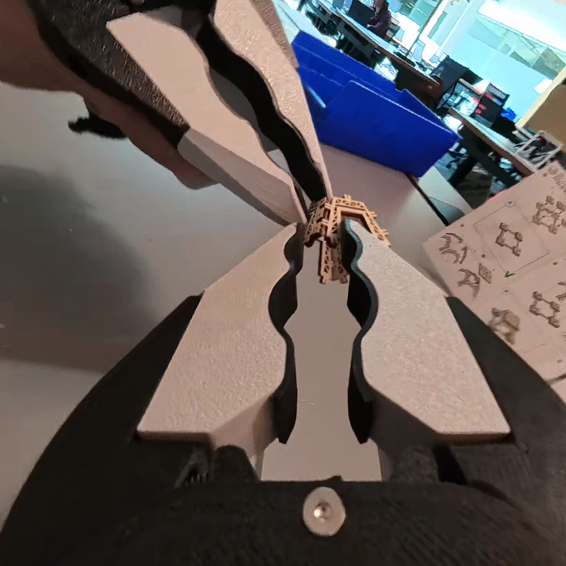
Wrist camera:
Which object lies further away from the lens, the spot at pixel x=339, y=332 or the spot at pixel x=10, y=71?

the spot at pixel x=339, y=332

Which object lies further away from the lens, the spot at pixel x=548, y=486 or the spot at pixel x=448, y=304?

the spot at pixel x=448, y=304

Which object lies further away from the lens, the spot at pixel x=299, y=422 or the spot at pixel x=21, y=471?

the spot at pixel x=299, y=422

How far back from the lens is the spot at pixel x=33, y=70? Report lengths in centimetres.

~16.8 cm

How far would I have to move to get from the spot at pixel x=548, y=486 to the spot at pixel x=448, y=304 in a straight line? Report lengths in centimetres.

~4.3 cm

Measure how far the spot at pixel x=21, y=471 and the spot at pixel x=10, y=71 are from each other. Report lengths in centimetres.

~16.7 cm

